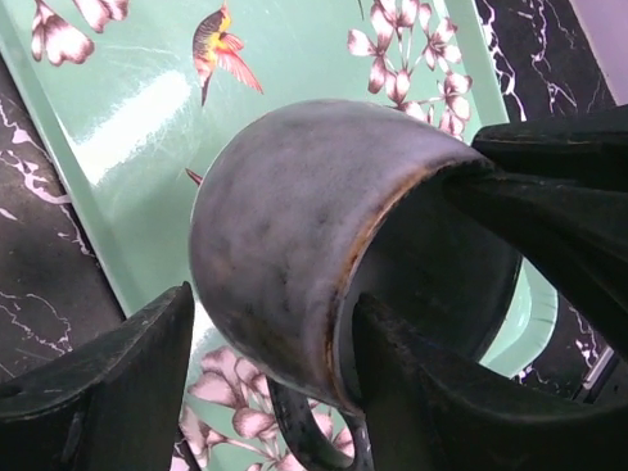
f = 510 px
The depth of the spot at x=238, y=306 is 138 mm.
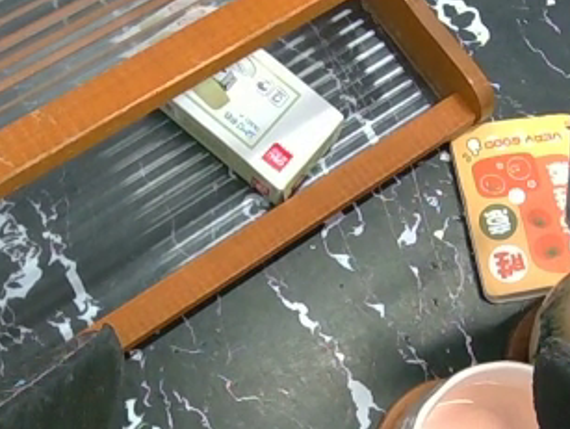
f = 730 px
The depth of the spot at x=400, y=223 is 425 mm.
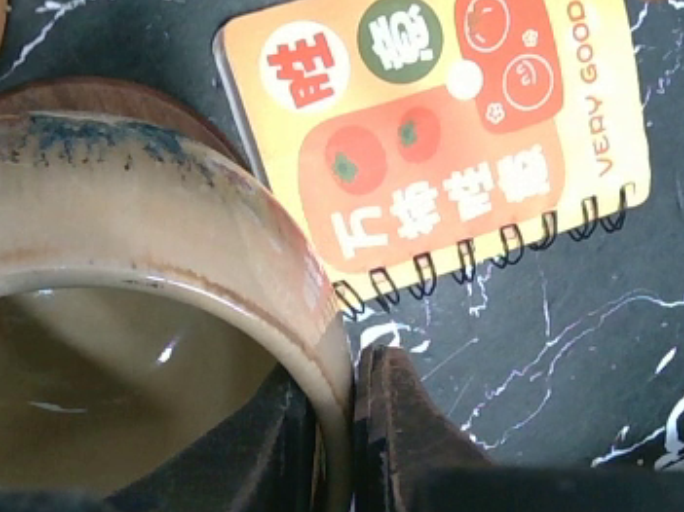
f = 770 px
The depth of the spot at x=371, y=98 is 195 mm.
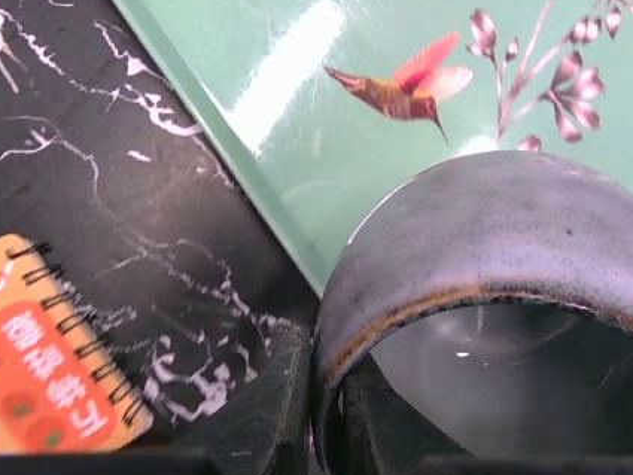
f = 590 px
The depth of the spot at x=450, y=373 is 167 mm.
